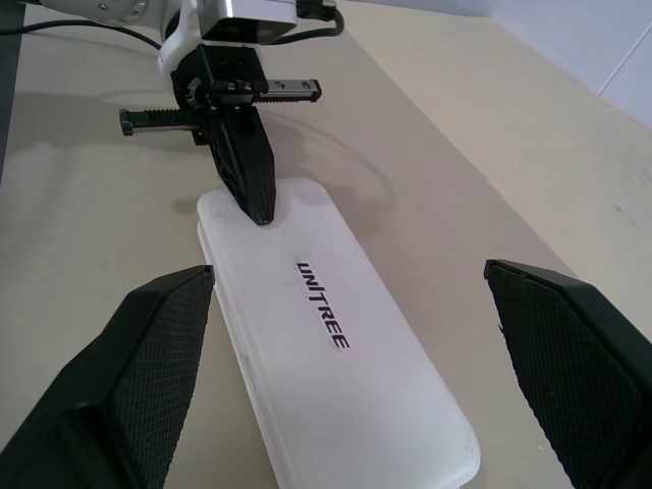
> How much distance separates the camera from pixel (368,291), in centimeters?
roughly 23 centimeters
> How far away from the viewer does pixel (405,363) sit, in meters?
roughly 0.21 meters
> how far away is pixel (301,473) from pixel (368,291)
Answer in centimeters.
roughly 10 centimeters
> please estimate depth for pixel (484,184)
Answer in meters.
roughly 0.40 meters
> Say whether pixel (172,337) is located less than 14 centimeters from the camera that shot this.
yep
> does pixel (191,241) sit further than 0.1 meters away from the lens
yep
